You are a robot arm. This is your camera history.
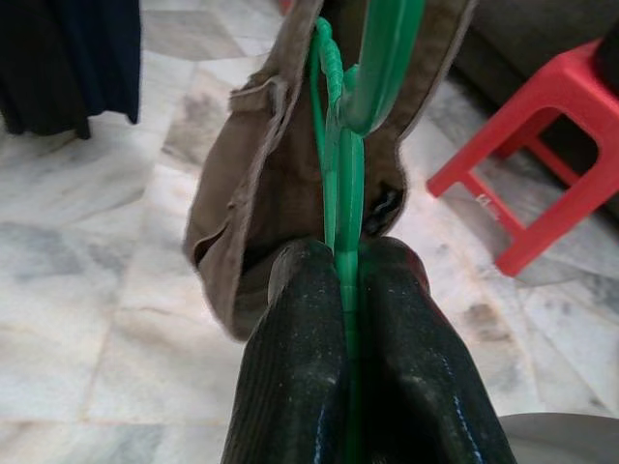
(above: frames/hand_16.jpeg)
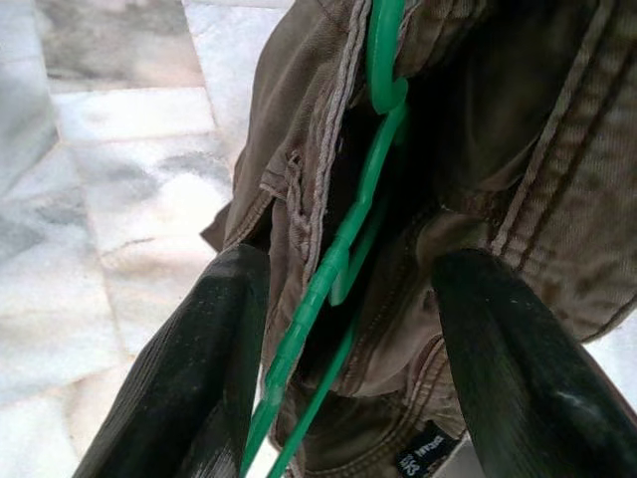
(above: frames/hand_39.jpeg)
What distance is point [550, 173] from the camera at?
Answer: It's 90 mm away.
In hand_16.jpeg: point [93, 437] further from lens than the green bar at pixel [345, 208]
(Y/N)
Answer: Y
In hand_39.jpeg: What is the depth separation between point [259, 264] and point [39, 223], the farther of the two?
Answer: 665 mm behind.
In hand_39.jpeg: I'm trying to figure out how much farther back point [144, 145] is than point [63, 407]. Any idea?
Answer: Around 156 mm, I think.
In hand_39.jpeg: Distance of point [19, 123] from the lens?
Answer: Its depth is about 797 mm.
